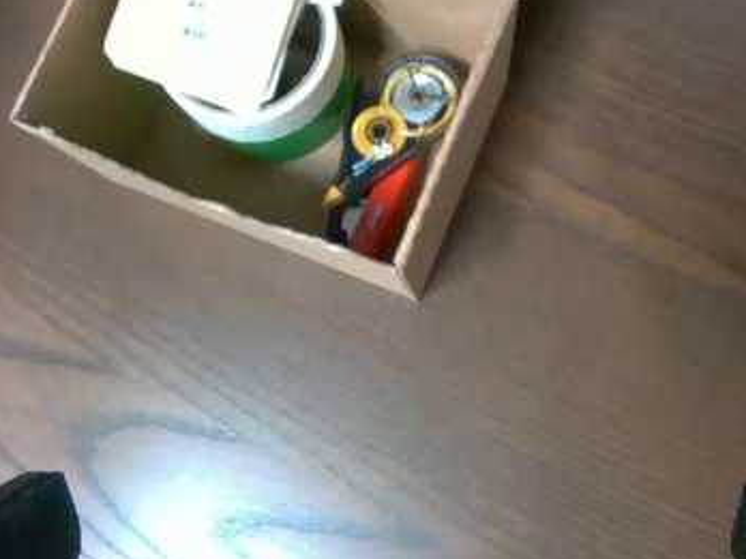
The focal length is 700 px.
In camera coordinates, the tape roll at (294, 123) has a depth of 33.8 centimetres.
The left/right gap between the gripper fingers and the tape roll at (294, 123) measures 5.3 centimetres to the left.
